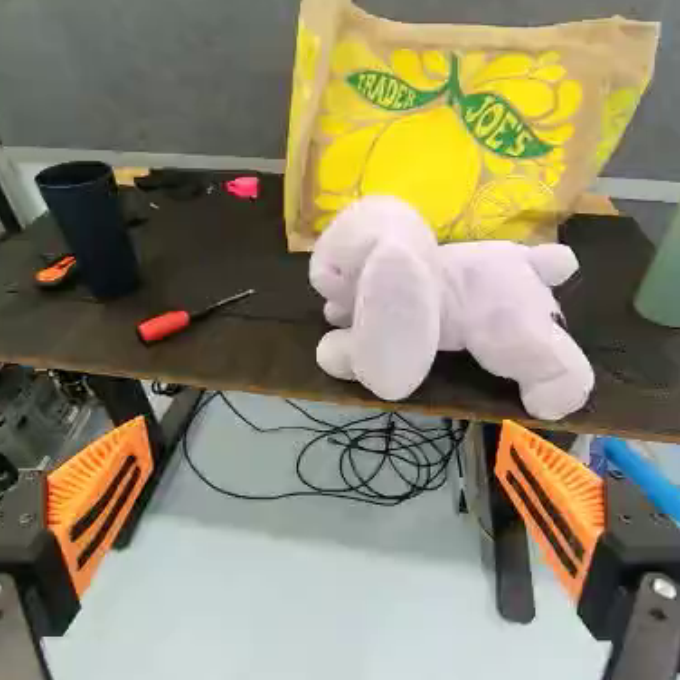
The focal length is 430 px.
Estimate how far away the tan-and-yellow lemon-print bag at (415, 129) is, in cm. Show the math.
Physical size ~ 45.0 cm
Edges: (290, 117), (614, 149)
Size in pixels = sqrt((614 - 290)**2 + (149 - 117)**2) = 326 px
Distance = focal length * physical size / size in pixels = 430 * 45.0 / 326 = 59.4 cm
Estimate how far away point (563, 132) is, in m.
0.586
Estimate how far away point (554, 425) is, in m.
0.453
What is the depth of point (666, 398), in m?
0.463
